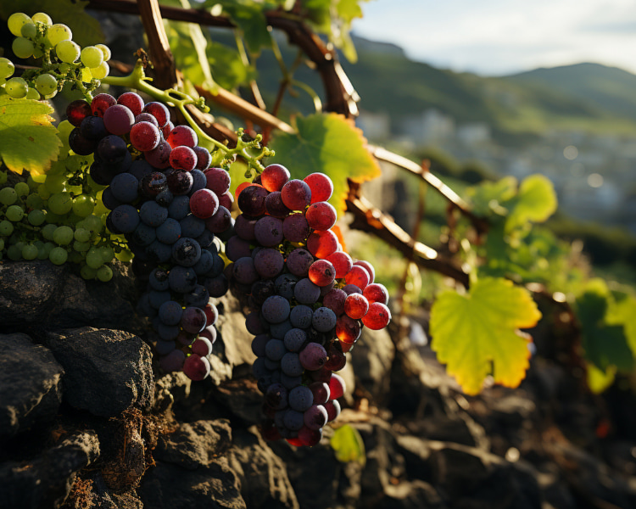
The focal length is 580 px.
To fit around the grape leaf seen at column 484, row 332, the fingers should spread 9.5 cm.
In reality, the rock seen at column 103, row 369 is 6.4 cm wide.
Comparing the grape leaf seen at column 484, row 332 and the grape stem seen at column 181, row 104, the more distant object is the grape leaf.
